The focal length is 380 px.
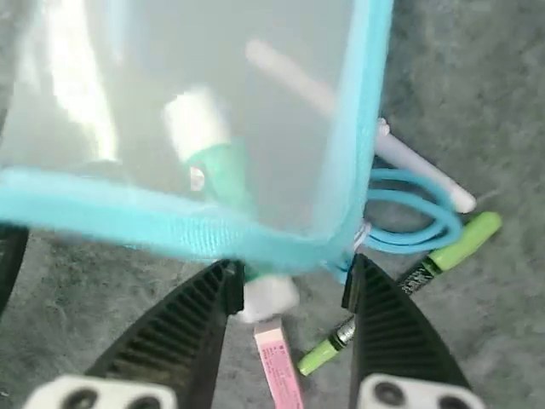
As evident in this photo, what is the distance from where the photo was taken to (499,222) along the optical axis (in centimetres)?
21.4

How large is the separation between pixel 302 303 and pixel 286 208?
0.210 ft

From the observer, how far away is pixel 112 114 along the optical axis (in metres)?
0.201

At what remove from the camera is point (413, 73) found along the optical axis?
0.204 metres

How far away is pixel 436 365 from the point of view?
84mm

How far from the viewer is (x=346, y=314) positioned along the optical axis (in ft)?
0.750

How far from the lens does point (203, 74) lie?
0.203 metres

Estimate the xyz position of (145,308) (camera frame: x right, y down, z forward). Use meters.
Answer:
(-0.080, 0.062, 0.230)

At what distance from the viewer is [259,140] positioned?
198 mm

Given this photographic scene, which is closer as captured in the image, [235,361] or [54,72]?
[54,72]

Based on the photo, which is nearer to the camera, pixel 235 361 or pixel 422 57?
pixel 422 57

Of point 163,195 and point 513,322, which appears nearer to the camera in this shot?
point 163,195

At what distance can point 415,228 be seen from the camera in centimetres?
21.9

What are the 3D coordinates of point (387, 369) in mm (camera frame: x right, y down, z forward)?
(23, 35, 83)

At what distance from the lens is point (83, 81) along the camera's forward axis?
20.5 centimetres

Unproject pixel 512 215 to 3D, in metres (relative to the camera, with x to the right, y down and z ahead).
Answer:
(0.131, 0.006, 0.217)

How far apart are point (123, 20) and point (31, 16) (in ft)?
0.157

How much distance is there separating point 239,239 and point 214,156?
0.280ft

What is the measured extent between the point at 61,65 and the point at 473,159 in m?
0.227

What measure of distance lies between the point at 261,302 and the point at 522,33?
0.668ft

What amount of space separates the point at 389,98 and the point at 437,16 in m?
0.047
